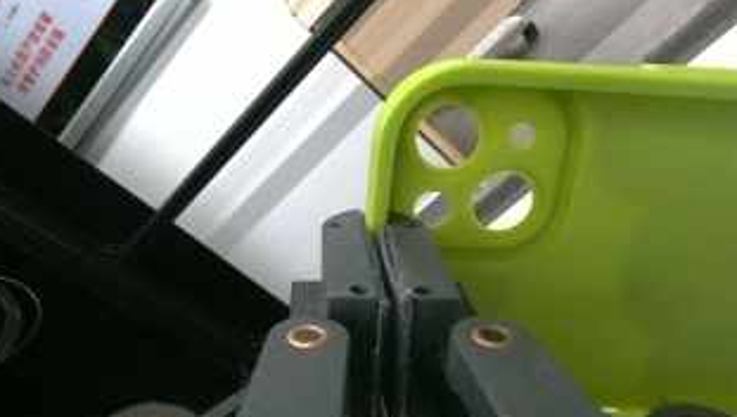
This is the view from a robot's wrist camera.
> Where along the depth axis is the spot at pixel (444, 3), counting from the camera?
~1314mm
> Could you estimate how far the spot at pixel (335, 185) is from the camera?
~1474mm
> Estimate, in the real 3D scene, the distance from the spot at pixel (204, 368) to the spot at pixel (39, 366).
~407mm
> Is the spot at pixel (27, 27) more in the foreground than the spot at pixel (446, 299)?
Nope
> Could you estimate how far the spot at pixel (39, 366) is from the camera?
~1052mm
